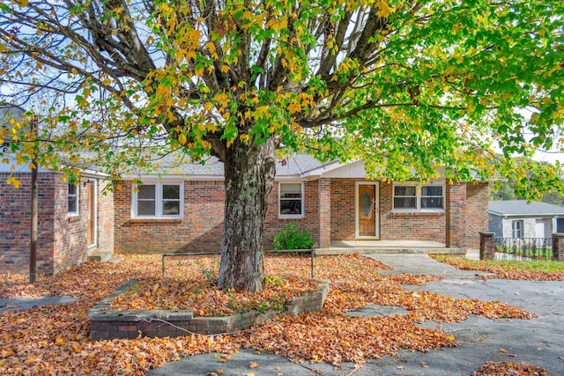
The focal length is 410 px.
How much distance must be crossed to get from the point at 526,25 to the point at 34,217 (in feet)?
35.4

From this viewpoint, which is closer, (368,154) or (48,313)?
(48,313)

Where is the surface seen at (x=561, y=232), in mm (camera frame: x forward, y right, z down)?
(34031, 23492, 3699)

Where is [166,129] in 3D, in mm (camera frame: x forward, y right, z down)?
(7000, -2001, -1020)

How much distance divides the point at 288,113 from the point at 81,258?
10001 millimetres

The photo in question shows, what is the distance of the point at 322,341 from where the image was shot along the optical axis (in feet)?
18.0

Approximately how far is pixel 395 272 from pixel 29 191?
33.8 feet

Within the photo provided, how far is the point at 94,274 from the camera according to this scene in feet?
36.2

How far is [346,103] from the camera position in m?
8.16

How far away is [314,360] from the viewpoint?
496cm

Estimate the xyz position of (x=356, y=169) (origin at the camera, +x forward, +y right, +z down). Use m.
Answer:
(14.90, 2.74, -0.68)

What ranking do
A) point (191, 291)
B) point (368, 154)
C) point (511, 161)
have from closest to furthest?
point (191, 291)
point (511, 161)
point (368, 154)

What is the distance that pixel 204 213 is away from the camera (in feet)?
52.0

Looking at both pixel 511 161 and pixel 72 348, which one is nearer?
pixel 72 348

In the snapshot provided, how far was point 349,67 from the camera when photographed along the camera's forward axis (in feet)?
20.5

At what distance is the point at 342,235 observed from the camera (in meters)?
17.0

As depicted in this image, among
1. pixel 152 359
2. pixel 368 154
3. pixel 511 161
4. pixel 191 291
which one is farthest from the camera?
pixel 368 154

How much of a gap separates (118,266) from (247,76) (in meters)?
8.29

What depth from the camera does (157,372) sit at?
15.3ft

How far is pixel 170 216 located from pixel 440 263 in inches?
391

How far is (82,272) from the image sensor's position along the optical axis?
446 inches

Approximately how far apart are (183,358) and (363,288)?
16.9 ft

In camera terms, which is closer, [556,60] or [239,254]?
[556,60]
